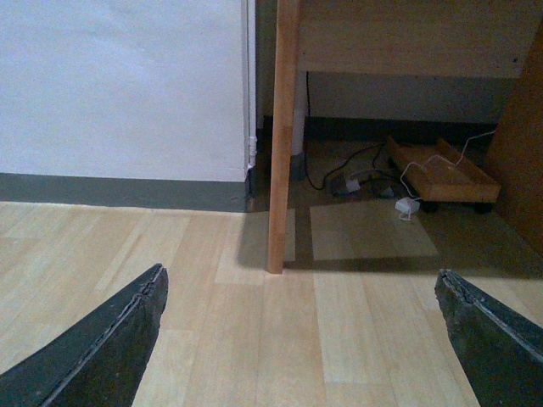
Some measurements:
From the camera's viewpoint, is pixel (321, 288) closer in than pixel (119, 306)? nope
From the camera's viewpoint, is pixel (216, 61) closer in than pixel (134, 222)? yep
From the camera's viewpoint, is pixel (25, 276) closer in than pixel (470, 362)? nope
